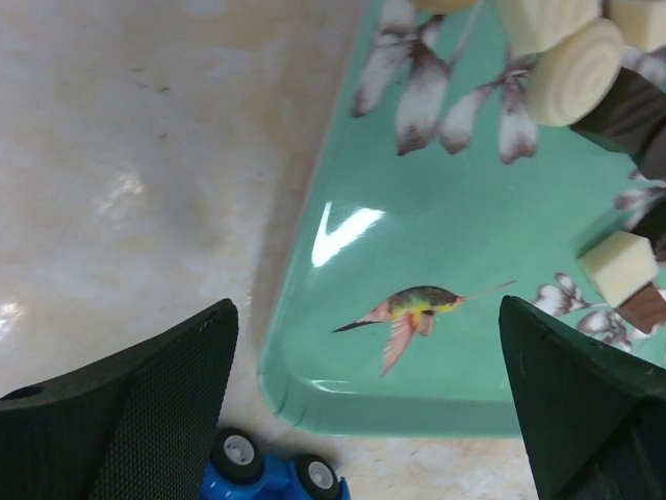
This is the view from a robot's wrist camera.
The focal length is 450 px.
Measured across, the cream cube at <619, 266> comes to 2.9 centimeters.
